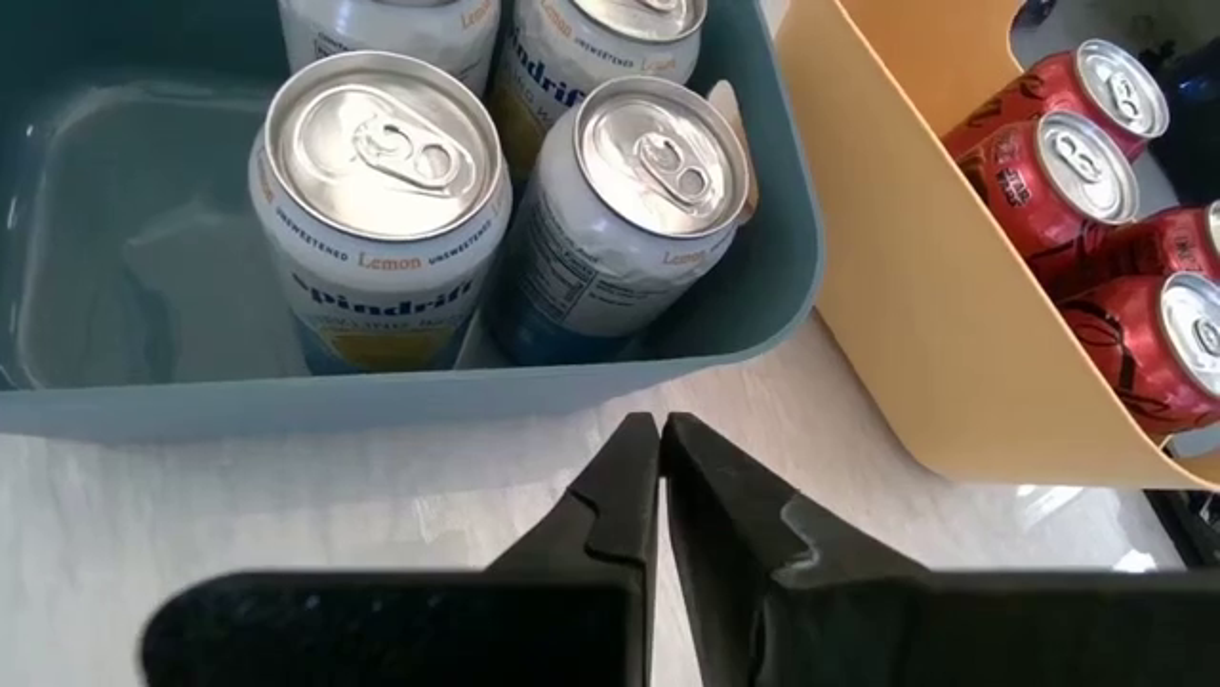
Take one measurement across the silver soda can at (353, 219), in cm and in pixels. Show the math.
True size ≈ 5.5 cm
Edge pixels: (268, 241), (507, 181)
Size in the image = √((507 - 268)² + (241 - 181)²) = 246 px
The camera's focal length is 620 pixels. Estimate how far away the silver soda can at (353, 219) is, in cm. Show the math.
Distance from the camera = focal length · true size / size in the image = 620 · 5.5 / 246 = 13.9 cm
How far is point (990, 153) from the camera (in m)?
0.263
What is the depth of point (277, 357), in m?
0.243
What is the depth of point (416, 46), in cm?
16.5
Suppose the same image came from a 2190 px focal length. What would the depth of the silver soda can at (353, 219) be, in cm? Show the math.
Distance from the camera = focal length · true size / size in the image = 2190 · 5.5 / 246 = 49.0 cm
